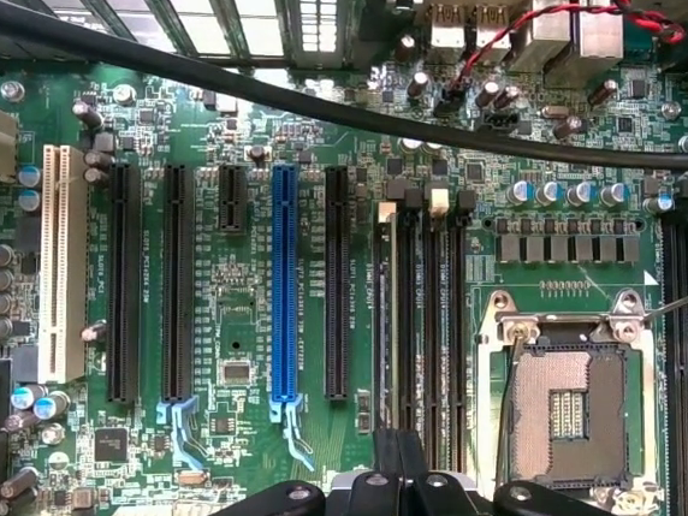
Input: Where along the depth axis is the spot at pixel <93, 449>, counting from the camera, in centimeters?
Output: approximately 18.4 centimeters
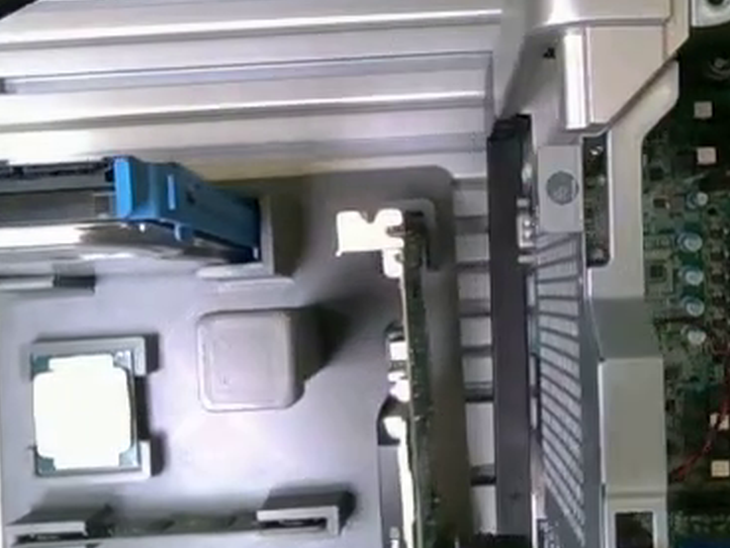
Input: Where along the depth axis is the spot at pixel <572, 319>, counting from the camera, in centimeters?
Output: approximately 23.6 centimeters
